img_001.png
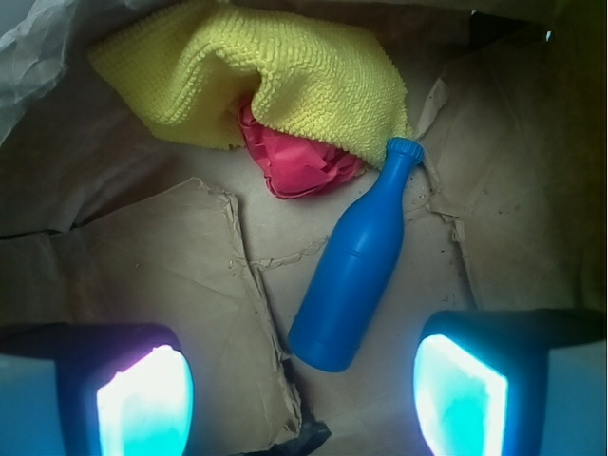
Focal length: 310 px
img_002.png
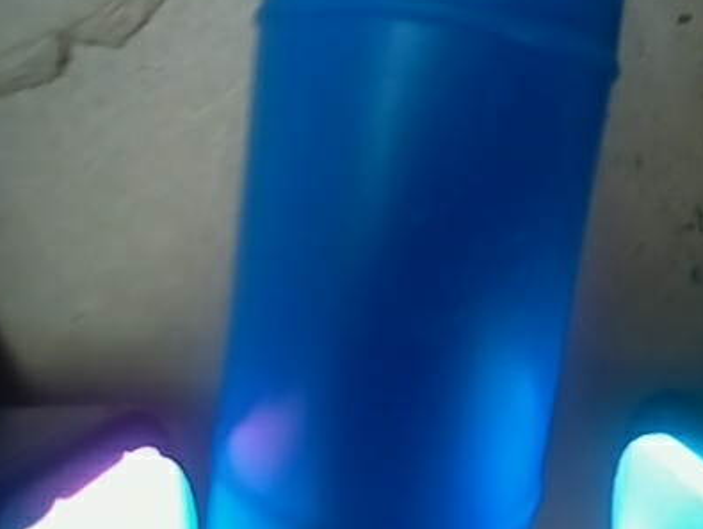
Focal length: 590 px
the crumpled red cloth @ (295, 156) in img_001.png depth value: 5.2 inches
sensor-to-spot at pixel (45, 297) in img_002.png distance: 3.1 inches
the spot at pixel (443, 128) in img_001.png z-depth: 6.4 inches
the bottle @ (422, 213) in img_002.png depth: 2.1 inches
